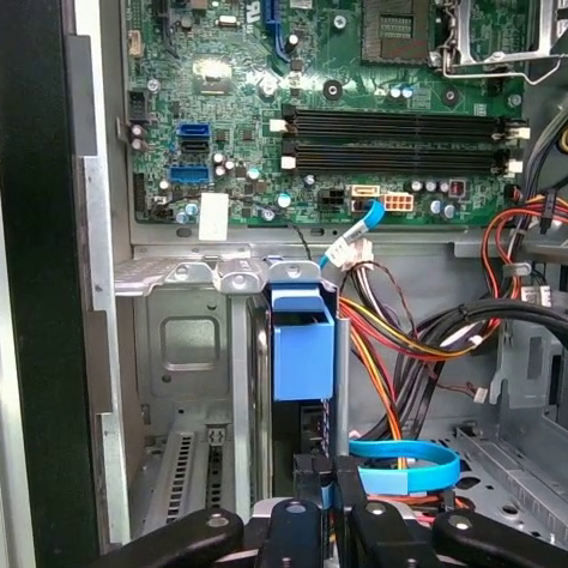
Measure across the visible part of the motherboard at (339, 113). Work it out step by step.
True size ≈ 24.2 cm
Edges: (127, 113), (520, 113)
Size in pixels = 520 - 127 = 393 px
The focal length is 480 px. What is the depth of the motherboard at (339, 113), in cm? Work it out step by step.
Depth = focal length · true size / size in pixels = 480 · 24.2 / 393 = 29.6 cm
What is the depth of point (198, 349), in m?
0.312
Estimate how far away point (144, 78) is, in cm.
26.8
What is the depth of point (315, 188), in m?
0.290
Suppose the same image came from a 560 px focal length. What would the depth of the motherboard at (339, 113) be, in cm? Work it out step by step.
Depth = focal length · true size / size in pixels = 560 · 24.2 / 393 = 34.5 cm
